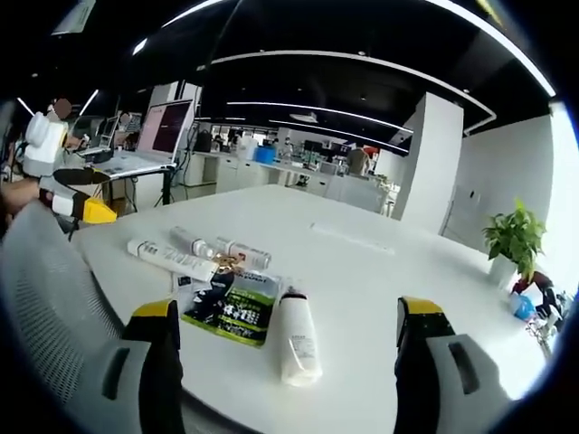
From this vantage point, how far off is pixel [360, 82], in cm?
253.4
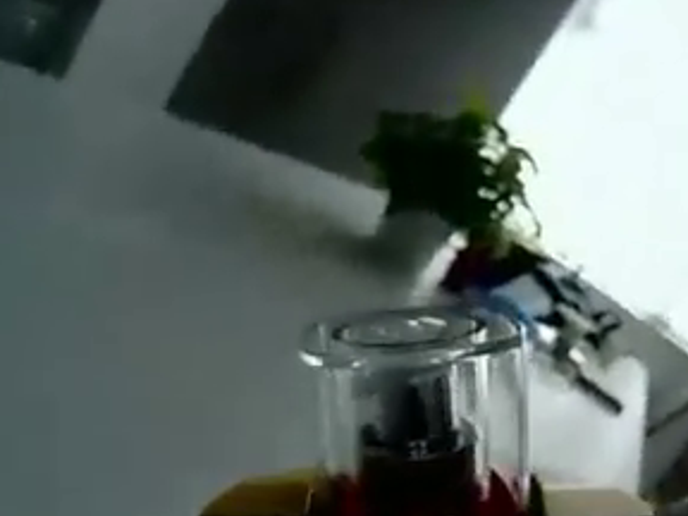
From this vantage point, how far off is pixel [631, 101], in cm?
196.1
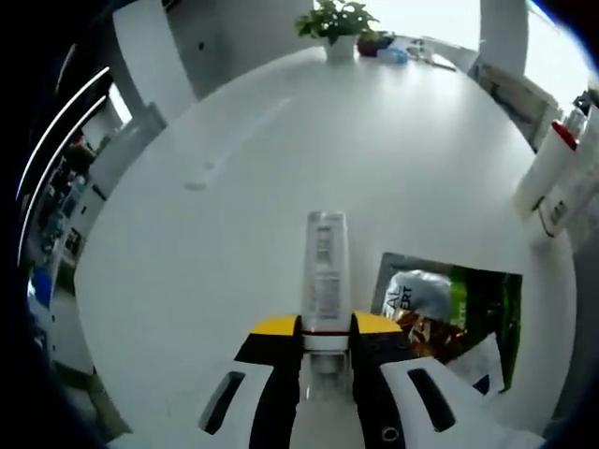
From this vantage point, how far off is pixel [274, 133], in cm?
29.3
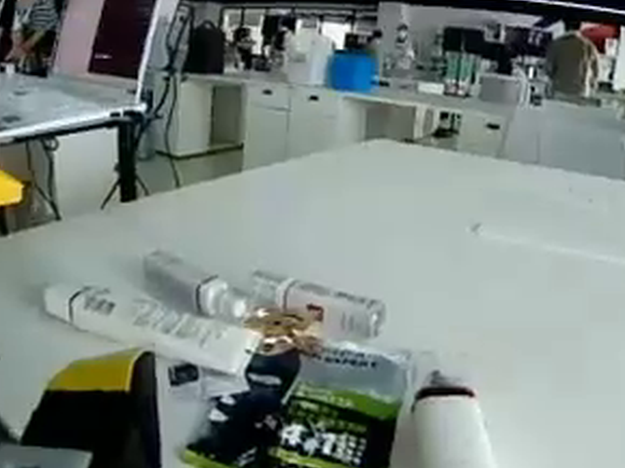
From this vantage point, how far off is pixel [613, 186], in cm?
87.6
